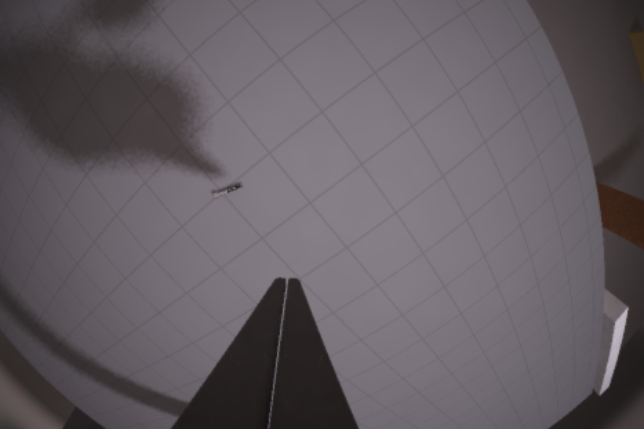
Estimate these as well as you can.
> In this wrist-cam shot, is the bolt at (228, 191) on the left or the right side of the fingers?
Left.
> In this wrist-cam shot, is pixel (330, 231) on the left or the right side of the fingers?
Right.
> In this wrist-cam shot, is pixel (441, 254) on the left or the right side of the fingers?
Right.
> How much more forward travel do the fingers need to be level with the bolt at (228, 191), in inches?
Approx. 3.2 inches.
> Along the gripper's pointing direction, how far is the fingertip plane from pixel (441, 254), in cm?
Approx. 8.7 centimeters.
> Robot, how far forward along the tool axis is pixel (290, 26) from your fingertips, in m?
Approx. 0.090 meters.
